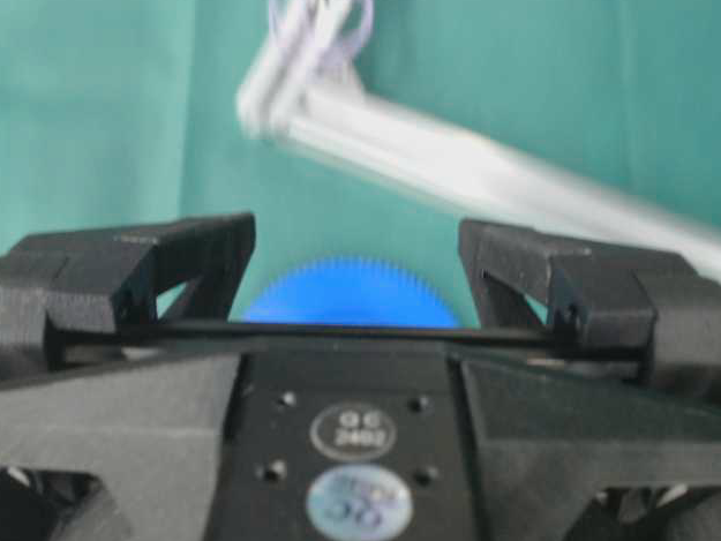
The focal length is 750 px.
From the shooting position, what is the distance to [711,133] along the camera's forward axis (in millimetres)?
394

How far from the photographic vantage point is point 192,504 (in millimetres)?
84

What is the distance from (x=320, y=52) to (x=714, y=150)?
212 mm

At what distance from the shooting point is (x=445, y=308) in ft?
1.21

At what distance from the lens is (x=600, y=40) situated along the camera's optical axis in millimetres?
400

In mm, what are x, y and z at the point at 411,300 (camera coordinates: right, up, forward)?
(25, -15, 367)

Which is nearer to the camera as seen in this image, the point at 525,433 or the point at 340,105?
the point at 525,433

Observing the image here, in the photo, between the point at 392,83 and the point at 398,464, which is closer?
the point at 398,464

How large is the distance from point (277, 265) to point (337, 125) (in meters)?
0.08

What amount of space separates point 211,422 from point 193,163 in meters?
0.31

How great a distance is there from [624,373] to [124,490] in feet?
0.26

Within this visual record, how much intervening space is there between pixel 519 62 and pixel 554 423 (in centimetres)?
33.7

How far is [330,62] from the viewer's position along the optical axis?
15.35 inches

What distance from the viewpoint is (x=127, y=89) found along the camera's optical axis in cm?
38.5

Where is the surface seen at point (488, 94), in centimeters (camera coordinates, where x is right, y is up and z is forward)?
(6.7, 9.2, 39.3)

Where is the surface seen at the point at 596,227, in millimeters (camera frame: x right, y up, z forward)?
(120, 22, 382)

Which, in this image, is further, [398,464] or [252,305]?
[252,305]

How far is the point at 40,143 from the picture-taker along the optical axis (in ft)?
1.24

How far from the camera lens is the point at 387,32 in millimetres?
397

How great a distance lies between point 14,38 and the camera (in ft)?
1.28

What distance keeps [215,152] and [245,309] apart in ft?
0.27
